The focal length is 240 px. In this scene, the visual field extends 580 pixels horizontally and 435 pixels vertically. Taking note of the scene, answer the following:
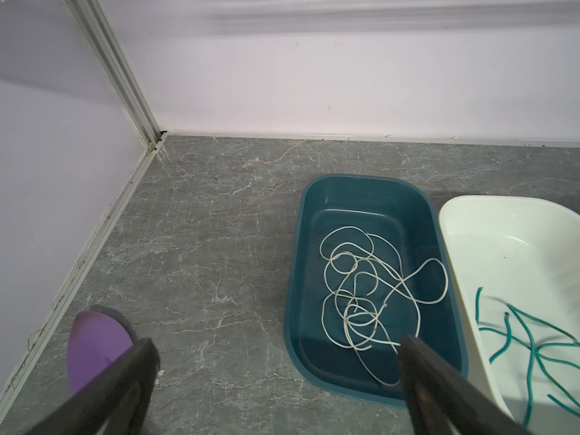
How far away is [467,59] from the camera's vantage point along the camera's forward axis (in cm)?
41.1

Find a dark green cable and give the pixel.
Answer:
(534, 349)

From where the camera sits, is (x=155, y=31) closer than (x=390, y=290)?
No

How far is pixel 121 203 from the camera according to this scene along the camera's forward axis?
0.416 m

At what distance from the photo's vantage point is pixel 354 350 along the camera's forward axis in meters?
0.285

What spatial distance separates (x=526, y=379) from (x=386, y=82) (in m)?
0.423

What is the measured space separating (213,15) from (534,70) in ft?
1.703

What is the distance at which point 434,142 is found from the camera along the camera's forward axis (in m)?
0.489

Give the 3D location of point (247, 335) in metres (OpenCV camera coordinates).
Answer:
(-0.052, 0.135, 0.298)

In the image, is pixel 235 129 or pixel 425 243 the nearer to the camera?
pixel 425 243

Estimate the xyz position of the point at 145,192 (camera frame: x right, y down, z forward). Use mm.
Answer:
(-266, -43, 430)

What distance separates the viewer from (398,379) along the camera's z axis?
270 mm

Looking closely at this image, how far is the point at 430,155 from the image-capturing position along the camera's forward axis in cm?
46.4

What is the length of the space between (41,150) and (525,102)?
0.787 meters

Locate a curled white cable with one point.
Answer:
(371, 294)

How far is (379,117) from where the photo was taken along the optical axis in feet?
1.620

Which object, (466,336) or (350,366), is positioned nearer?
(466,336)

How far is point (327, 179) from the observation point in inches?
13.78

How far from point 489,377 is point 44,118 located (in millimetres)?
599
